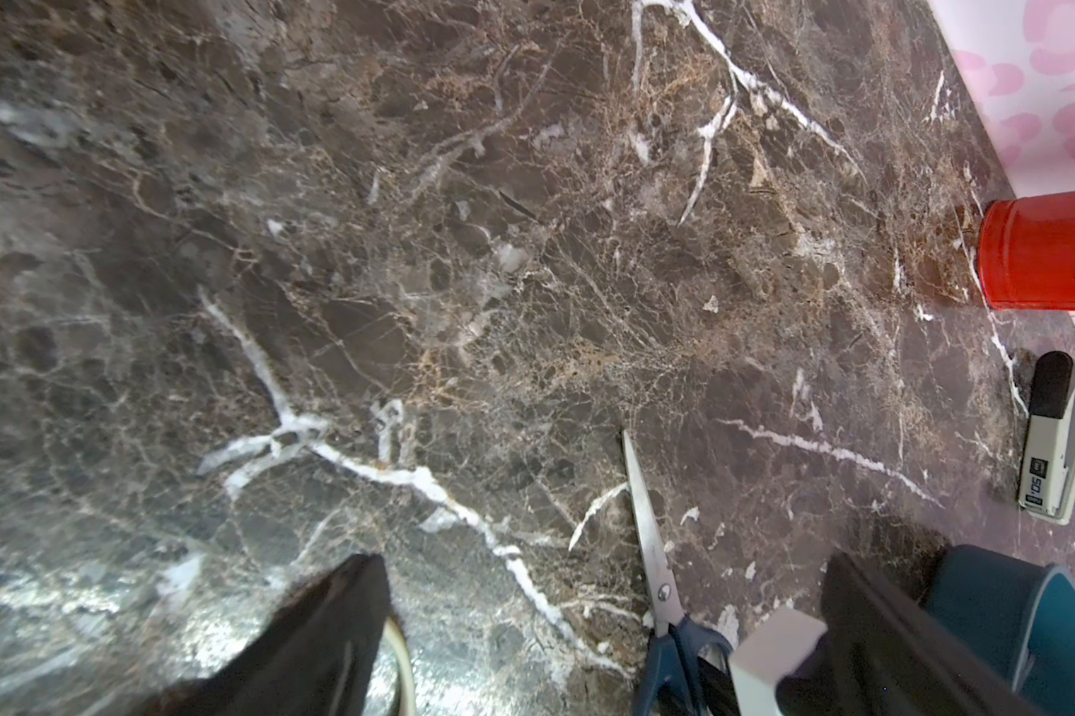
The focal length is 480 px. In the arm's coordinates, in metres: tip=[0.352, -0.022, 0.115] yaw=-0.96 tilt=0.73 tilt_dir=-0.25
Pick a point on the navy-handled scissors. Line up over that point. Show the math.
Navy-handled scissors: pixel (672, 685)
Spot straight below the gripper: (451, 451)
Error right in the image ≈ 0.100 m
Error up in the image ≈ -0.120 m
Image right, in the arm's axes = (cos(yaw), sin(yaw)) = (cos(-0.96), sin(-0.96)) = (0.574, -0.819)
Image up, in the arm's axes = (-sin(yaw), cos(yaw)) = (0.819, 0.574)
Move = error right × image right + error up × image up = 0.100 × (0.574, -0.819) + (-0.120) × (0.819, 0.574) = (-0.041, -0.151) m
Goal = tip + move = (0.352, -0.022) + (-0.041, -0.151) = (0.311, -0.173) m
Distance to move = √((-0.041)² + (-0.151)²) = 0.156 m
Lined up before moving (within 0.02 m)? 0.156 ≥ 0.02, so no
